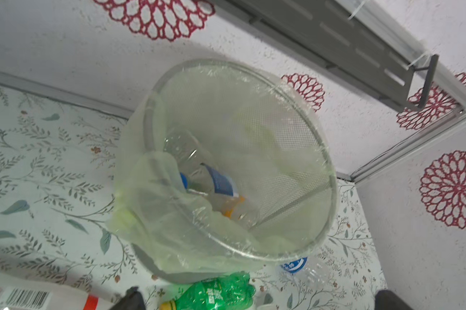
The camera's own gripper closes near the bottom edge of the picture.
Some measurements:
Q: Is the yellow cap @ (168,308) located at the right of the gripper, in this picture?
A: no
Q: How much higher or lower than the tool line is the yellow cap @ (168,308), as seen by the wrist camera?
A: down 26.3cm
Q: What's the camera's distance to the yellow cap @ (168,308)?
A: around 37.3cm
